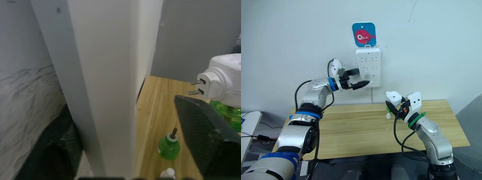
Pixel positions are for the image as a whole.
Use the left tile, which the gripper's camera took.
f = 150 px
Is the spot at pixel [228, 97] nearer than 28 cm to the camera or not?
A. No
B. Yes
B
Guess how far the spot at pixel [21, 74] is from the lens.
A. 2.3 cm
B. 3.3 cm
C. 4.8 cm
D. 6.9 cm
D
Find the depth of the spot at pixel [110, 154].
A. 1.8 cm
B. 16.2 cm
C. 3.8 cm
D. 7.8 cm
D
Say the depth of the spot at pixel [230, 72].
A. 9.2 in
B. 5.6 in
B
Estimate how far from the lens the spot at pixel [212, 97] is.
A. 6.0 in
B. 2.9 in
A
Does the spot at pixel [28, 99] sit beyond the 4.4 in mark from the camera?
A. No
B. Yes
A
